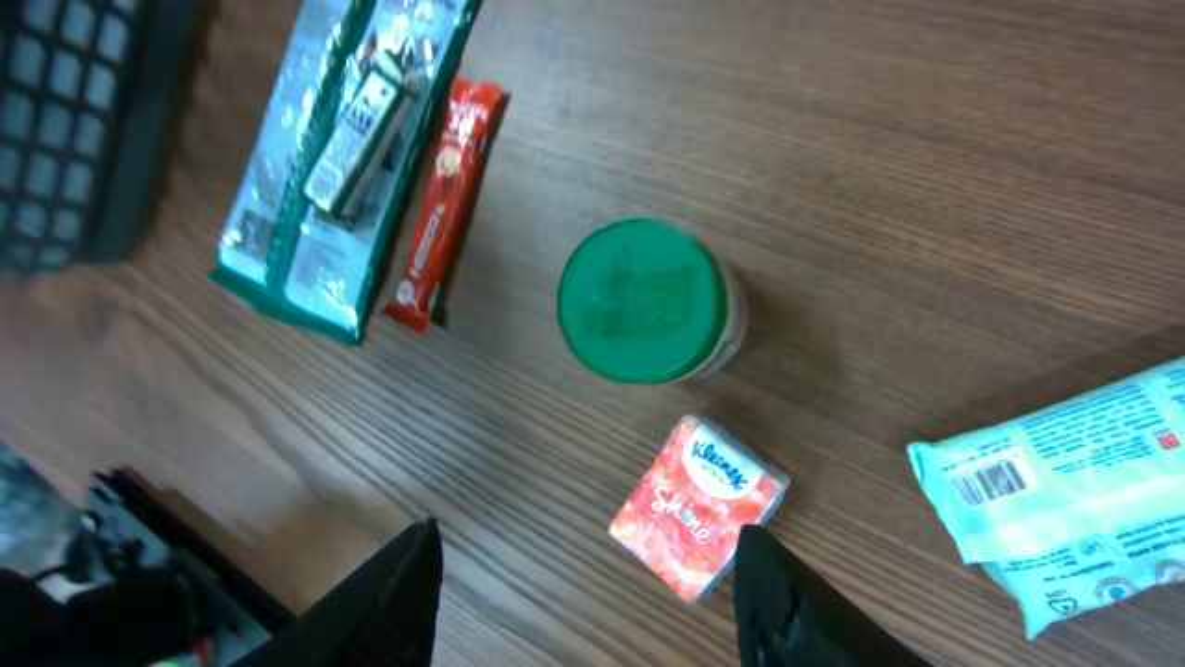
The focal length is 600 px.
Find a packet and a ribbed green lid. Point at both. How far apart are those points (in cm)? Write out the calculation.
Packet: at (1056, 488), depth ~ 22.5 cm
Ribbed green lid: at (643, 297), depth ~ 23.3 cm
Offset in the image plane ~ 17.2 cm
Depth offset = 23.3 - 22.5 = 0.8 cm
Total distance = sqrt(offset in the image plane**2 + depth offset**2) = sqrt(17.2**2 + 0.8**2) = 17.2 cm
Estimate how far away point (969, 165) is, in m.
0.262
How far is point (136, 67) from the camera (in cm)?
45.0
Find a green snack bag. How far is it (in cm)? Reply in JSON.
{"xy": [302, 251], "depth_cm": 40.0}
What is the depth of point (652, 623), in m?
0.313
